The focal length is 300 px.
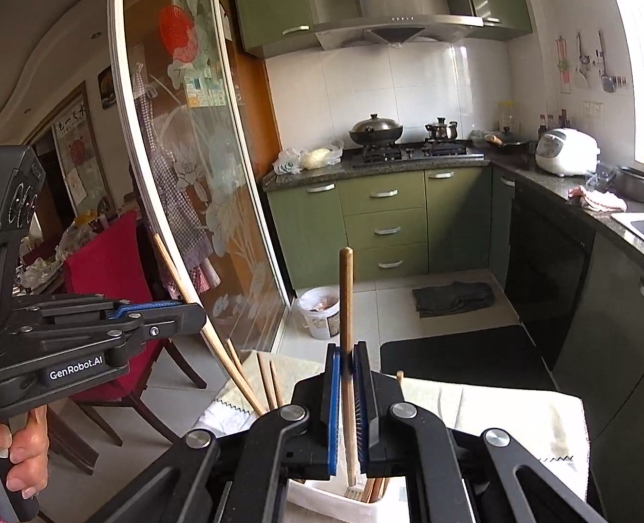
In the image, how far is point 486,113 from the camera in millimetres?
1701

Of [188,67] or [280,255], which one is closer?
[188,67]

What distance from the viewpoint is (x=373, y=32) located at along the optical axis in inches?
52.75

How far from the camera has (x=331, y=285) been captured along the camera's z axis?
6.245 feet

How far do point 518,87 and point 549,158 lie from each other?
0.97 meters

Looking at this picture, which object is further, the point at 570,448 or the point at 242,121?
the point at 242,121

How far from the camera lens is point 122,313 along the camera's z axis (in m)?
0.14

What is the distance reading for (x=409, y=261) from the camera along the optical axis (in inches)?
69.09

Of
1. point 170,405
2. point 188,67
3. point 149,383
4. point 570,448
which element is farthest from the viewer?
point 149,383

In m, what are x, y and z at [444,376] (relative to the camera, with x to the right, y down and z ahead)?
(0.536, 0.503, 1.178)

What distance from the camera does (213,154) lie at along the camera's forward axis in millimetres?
1147

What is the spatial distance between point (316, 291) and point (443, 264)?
79.3 cm

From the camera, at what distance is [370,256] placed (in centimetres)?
177.1

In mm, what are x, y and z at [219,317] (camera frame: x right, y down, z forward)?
(-385, 205, 1068)

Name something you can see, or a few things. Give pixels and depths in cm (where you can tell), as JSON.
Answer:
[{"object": "curved glass sliding door", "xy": [188, 204]}, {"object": "red chair", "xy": [115, 263], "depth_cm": 88.7}]

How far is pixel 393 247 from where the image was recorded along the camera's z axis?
1.72 meters

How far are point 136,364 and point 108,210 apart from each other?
221.6 centimetres

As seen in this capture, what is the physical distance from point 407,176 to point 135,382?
1.59 m
